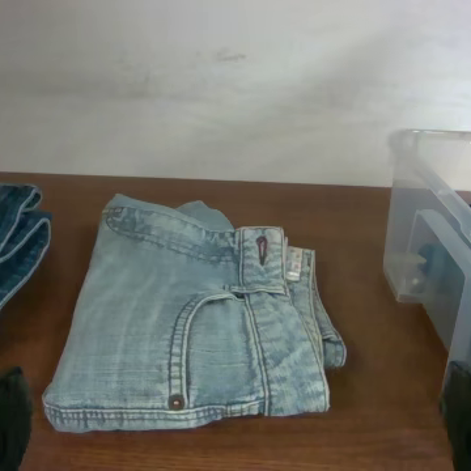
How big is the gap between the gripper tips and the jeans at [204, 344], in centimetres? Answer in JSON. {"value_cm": 19.2}
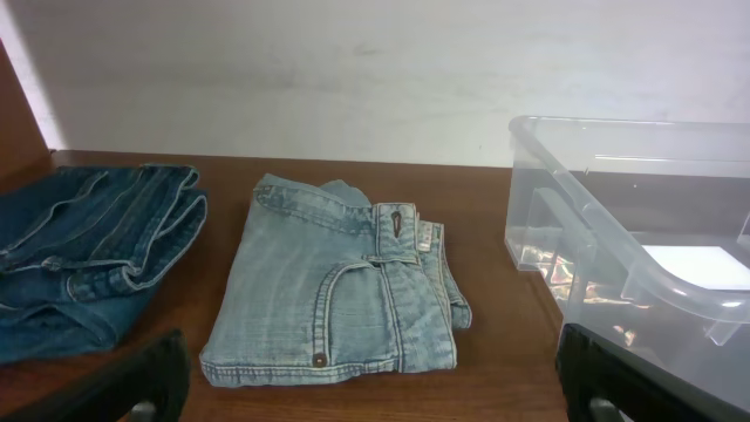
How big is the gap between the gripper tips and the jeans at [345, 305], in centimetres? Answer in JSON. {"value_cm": 19.4}
